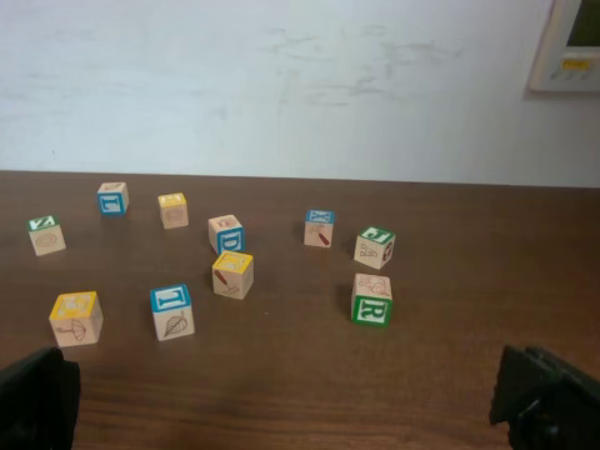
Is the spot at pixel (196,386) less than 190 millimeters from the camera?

no

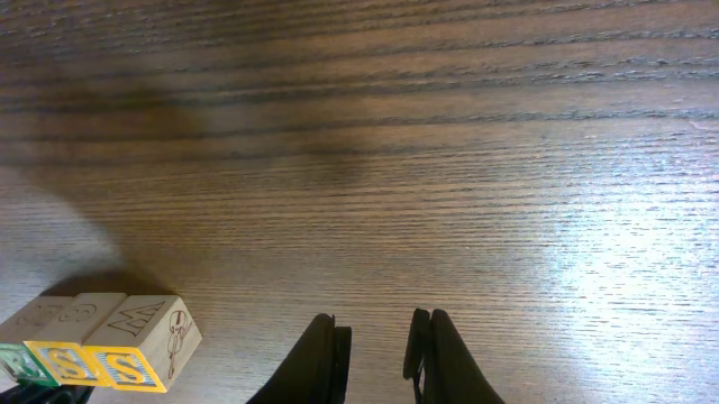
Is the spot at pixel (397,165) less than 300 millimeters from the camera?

yes

